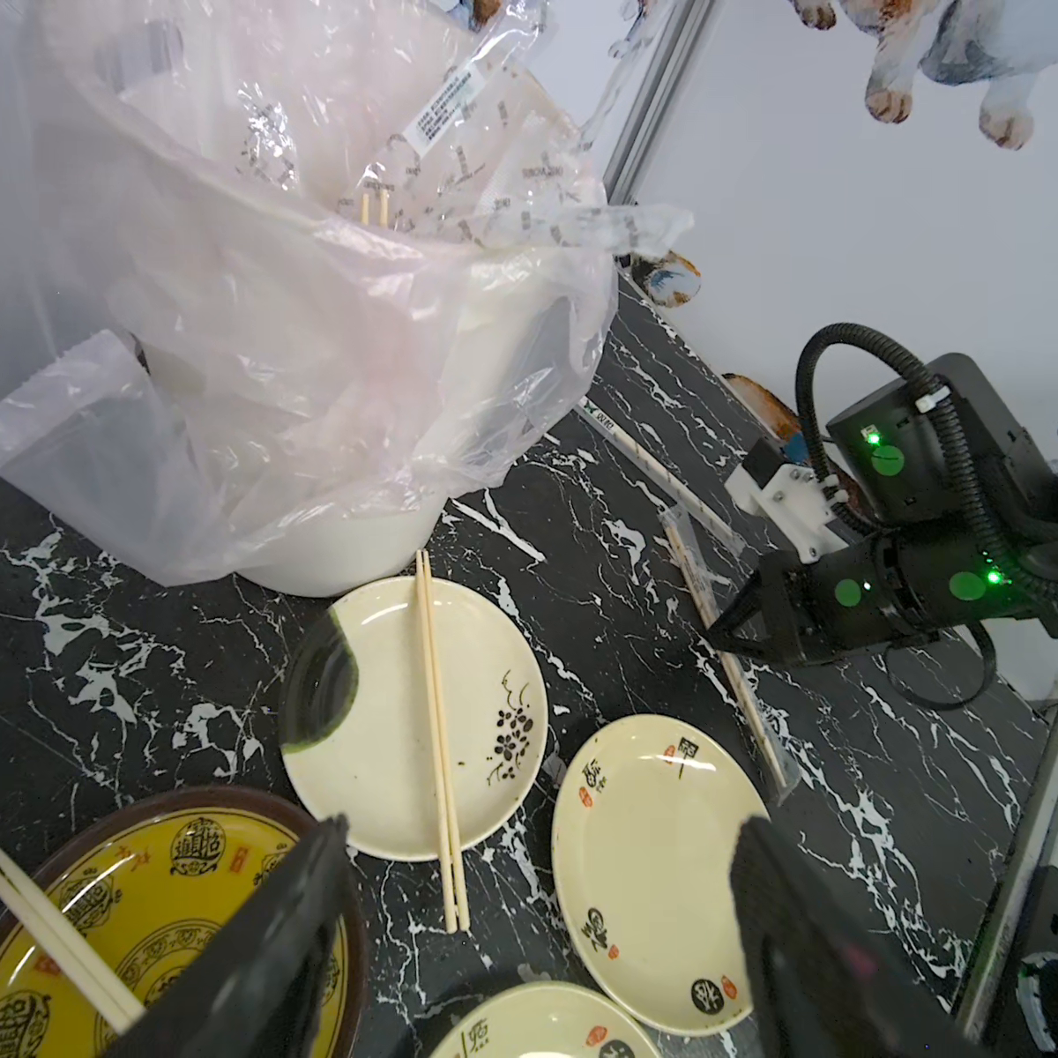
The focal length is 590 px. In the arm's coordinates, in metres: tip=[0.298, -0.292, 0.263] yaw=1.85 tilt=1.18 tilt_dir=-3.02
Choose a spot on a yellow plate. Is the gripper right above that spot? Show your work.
Yellow plate: pixel (149, 879)
Going straight down, the gripper lands at: (354, 969)
Error right in the picture ≈ -0.095 m
Error up in the picture ≈ 0.028 m
Picture right, in the arm's axes = (cos(yaw), sin(yaw)) = (cos(1.85), sin(1.85)) = (-0.276, 0.961)
Picture up, in the arm's axes = (-sin(yaw), cos(yaw)) = (-0.961, -0.276)
Move = error right × picture right + error up × picture up = -0.095 × (-0.276, 0.961) + 0.028 × (-0.961, -0.276) = (-0.001, -0.099) m
Goal = tip + move = (0.298, -0.292) + (-0.001, -0.099) = (0.297, -0.391) m
Length of the move = √((-0.001)² + (-0.099)²) = 0.099 m
Lined up (within 0.02 m)? 0.099 ≥ 0.02, so no
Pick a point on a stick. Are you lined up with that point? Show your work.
Stick: pixel (426, 626)
Going straight down, the gripper lands at: (354, 969)
Error right in the picture ≈ 0.007 m
Error up in the picture ≈ 0.155 m
Picture right, in the arm's axes = (cos(yaw), sin(yaw)) = (cos(1.85), sin(1.85)) = (-0.276, 0.961)
Picture up, in the arm's axes = (-sin(yaw), cos(yaw)) = (-0.961, -0.276)
Move = error right × picture right + error up × picture up = 0.007 × (-0.276, 0.961) + 0.155 × (-0.961, -0.276) = (-0.151, -0.036) m
Goal = tip + move = (0.298, -0.292) + (-0.151, -0.036) = (0.147, -0.328) m
Length of the move = √((-0.151)² + (-0.036)²) = 0.155 m
Lined up (within 0.02 m)? 0.155 ≥ 0.02, so no
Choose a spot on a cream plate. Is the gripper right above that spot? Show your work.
Cream plate: pixel (655, 799)
Going straight down, the gripper lands at: (354, 969)
Error right in the picture ≈ 0.164 m
Error up in the picture ≈ 0.083 m
Picture right, in the arm's axes = (cos(yaw), sin(yaw)) = (cos(1.85), sin(1.85)) = (-0.276, 0.961)
Picture up, in the arm's axes = (-sin(yaw), cos(yaw)) = (-0.961, -0.276)
Move = error right × picture right + error up × picture up = 0.164 × (-0.276, 0.961) + 0.083 × (-0.961, -0.276) = (-0.125, 0.135) m
Goal = tip + move = (0.298, -0.292) + (-0.125, 0.135) = (0.173, -0.157) m
Length of the move = √((-0.125)² + 0.135²) = 0.184 m
Lined up (within 0.02 m)? 0.184 ≥ 0.02, so no
